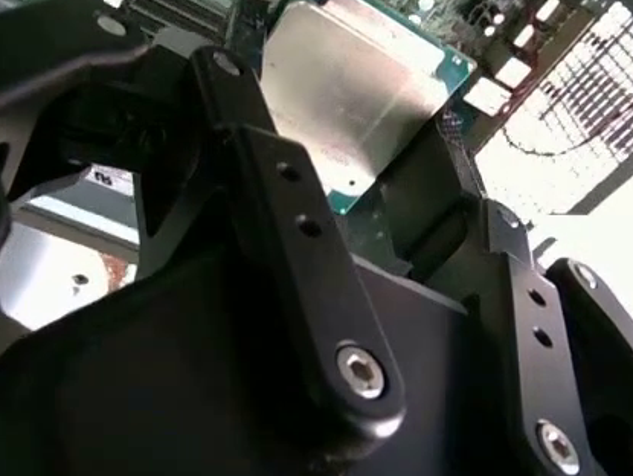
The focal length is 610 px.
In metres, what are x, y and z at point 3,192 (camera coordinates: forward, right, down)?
(0.067, -0.036, -0.005)

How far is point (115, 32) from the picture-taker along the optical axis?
103 millimetres

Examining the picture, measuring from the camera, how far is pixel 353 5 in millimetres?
139

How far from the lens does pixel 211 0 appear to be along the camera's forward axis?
1.117ft

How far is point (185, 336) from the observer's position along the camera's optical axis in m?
0.07

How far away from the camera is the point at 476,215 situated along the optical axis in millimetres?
125

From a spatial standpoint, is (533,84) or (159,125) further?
(533,84)

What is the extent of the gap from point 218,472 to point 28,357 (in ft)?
0.07

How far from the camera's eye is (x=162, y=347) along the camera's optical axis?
6.8 centimetres

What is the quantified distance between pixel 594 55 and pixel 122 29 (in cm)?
34.9

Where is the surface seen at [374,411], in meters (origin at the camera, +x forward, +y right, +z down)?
(0.067, 0.006, 0.019)

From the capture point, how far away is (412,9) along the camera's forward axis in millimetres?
345

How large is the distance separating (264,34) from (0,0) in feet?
0.90

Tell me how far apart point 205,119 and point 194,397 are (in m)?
0.05

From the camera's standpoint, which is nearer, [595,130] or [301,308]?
[301,308]

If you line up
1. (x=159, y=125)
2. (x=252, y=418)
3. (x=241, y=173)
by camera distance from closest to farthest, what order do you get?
(x=252, y=418), (x=241, y=173), (x=159, y=125)

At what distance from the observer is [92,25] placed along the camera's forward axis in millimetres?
101

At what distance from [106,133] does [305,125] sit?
0.05 m

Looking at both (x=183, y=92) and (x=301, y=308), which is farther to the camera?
(x=183, y=92)

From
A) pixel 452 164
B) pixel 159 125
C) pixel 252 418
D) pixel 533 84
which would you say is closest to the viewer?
pixel 252 418

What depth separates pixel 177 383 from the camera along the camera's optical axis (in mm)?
66

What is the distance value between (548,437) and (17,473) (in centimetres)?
6.2

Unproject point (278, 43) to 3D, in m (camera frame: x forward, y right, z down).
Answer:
(0.139, -0.009, -0.045)
